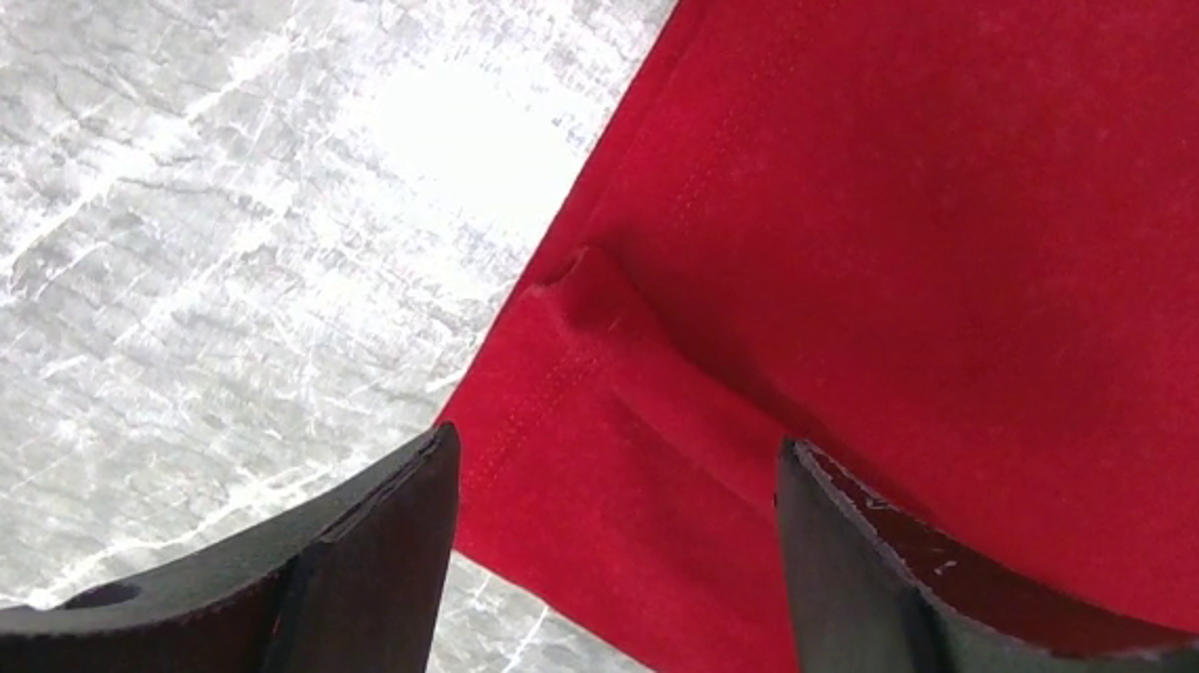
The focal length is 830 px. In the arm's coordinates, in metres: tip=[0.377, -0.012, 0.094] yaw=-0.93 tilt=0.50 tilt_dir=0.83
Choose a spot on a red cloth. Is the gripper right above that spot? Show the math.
Red cloth: at (949, 200)
Going straight down, the gripper lands at: (654, 328)
Offset right in the image ~ 0.071 m
Offset up in the image ~ 0.032 m
Image right, in the arm's axes = (cos(yaw), sin(yaw)) = (cos(-0.93), sin(-0.93)) = (0.598, -0.802)
Image up, in the arm's axes = (-sin(yaw), cos(yaw)) = (0.802, 0.598)
Move = offset right * image right + offset up * image up = 0.071 * (0.598, -0.802) + 0.032 * (0.802, 0.598) = (0.068, -0.038) m
Target = tip + move = (0.377, -0.012) + (0.068, -0.038) = (0.445, -0.050) m
Distance to move = sqrt(0.068**2 + (-0.038)**2) = 0.078 m
Lined up (within 0.02 m)? 0.078 >= 0.02, so no
